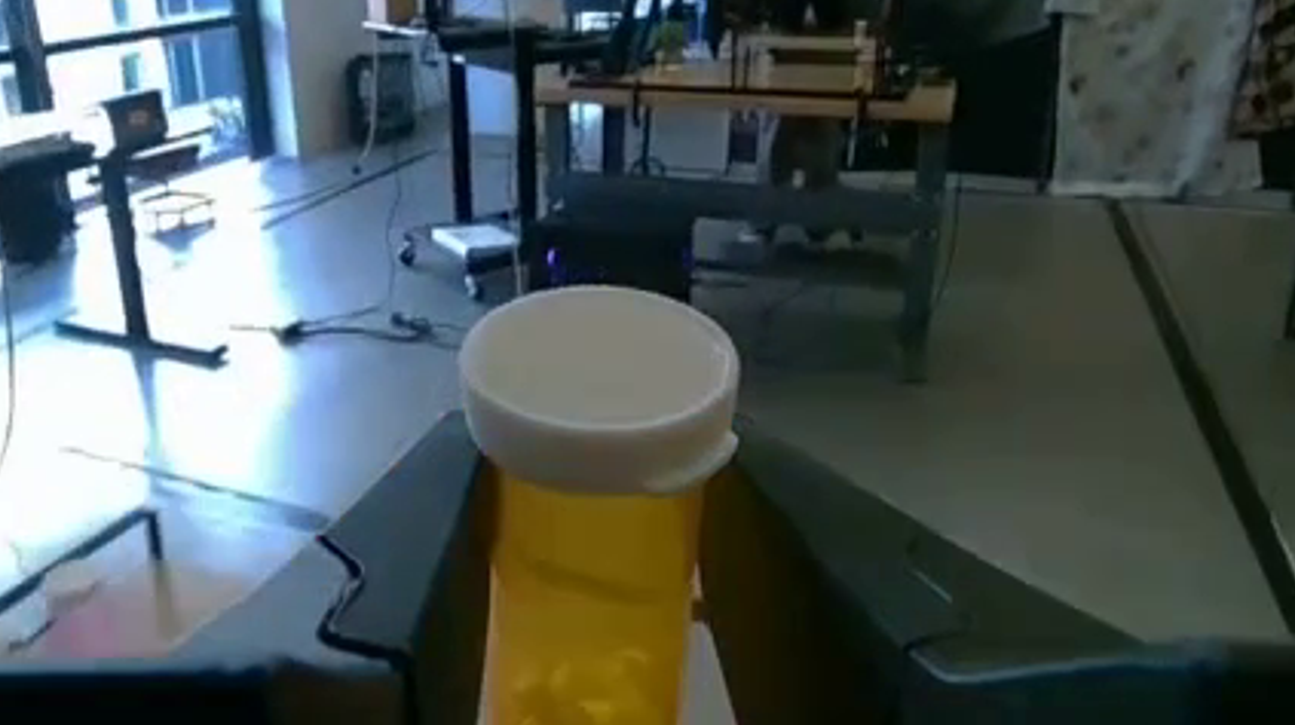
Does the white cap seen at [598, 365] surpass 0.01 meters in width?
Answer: yes
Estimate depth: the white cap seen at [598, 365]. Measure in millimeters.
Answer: 93 millimeters
